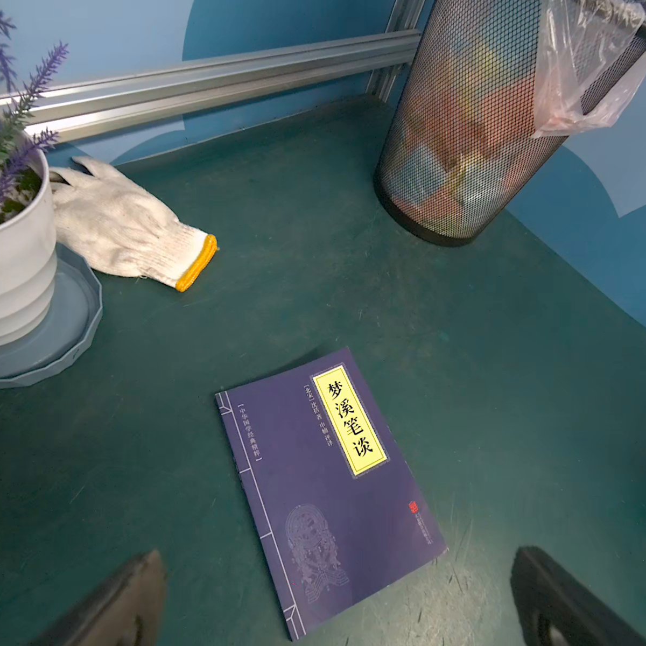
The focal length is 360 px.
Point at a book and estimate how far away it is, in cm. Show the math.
Location: (348, 530)
Opposite edges: (254, 517), (406, 463)
Size in pixels = sqrt((406 - 254)^2 + (517 - 463)^2) = 161 px
Real size ≈ 13.6 cm
Distance = focal length * real size / size in pixels = 360 * 13.6 / 161 = 30.4 cm
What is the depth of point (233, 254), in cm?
37.7
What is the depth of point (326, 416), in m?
0.32
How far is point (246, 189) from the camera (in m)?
0.42
